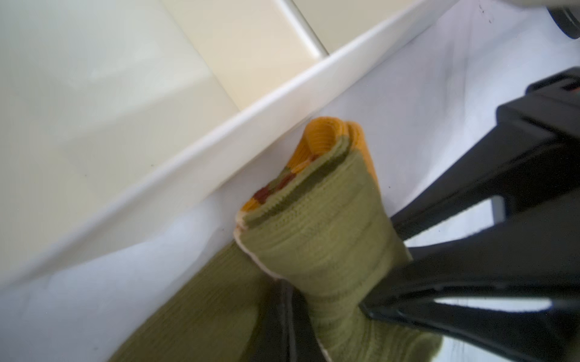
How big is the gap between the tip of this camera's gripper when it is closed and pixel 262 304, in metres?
0.01

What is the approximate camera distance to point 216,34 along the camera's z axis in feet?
0.36

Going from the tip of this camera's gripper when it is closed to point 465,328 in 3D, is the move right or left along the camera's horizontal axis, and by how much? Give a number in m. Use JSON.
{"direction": "right", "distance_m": 0.065}

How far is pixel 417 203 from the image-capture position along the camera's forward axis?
0.09m

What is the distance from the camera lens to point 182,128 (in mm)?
97

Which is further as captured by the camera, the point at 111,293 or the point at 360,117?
the point at 360,117

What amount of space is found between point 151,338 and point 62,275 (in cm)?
4.0

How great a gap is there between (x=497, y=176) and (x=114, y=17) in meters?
0.17

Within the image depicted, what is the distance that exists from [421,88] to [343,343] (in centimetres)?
17.8

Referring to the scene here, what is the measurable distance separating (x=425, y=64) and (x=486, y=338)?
182 millimetres

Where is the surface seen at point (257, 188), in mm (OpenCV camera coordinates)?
(-16, 6, 106)

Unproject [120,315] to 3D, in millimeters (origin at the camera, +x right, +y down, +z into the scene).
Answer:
(-66, 51, 80)

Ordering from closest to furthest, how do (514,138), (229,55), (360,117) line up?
(514,138) → (229,55) → (360,117)

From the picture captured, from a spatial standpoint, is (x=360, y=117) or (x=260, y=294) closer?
(x=260, y=294)

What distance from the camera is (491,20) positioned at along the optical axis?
0.752ft

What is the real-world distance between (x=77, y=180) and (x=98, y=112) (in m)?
0.03

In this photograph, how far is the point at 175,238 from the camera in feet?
0.30

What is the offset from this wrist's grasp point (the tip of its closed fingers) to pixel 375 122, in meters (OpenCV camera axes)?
(0.062, -0.086, 0.048)

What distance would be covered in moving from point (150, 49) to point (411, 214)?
139 mm

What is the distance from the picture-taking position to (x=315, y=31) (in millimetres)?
129

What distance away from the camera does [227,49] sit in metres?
0.11

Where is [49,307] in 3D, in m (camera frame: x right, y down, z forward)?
(-0.086, 0.045, 0.074)

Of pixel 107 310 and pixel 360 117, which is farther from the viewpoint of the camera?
pixel 360 117

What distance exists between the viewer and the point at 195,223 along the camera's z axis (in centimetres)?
9.4

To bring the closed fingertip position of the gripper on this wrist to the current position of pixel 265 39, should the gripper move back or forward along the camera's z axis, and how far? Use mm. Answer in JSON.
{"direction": "forward", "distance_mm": 25}

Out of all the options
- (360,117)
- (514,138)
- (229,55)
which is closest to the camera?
(514,138)

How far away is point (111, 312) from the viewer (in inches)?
3.11
